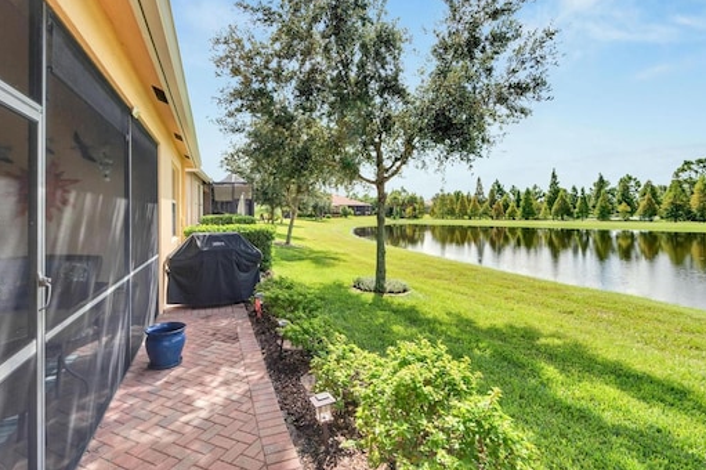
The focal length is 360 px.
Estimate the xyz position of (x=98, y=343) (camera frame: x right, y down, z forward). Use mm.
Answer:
(-2111, 893, 2993)

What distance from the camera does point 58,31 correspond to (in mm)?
2092

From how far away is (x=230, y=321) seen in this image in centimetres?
608

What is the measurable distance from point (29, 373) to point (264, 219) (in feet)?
113

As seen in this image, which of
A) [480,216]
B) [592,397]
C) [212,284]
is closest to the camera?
[592,397]

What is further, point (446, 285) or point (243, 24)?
point (446, 285)

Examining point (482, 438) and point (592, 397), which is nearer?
point (482, 438)

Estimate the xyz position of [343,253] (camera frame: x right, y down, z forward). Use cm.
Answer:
(-46, 82, 1660)

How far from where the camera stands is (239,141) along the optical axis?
1392 centimetres

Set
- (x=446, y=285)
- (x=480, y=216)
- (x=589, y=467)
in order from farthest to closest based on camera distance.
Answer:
(x=480, y=216) > (x=446, y=285) > (x=589, y=467)

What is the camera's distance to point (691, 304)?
9.82 meters

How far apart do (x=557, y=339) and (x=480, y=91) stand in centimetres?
513

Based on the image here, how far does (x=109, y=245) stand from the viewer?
324 centimetres

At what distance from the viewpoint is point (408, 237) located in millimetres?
30986

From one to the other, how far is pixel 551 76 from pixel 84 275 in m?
8.72

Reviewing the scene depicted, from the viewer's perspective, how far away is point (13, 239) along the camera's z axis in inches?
64.0

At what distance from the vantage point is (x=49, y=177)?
6.53 ft

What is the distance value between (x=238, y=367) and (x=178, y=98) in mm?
3510

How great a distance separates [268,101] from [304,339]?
614 centimetres

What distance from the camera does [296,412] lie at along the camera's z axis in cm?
332

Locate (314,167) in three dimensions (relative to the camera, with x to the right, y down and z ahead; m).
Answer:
(-0.96, -1.67, 8.81)

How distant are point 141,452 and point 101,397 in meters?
0.70

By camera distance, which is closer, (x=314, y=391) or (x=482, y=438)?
(x=482, y=438)
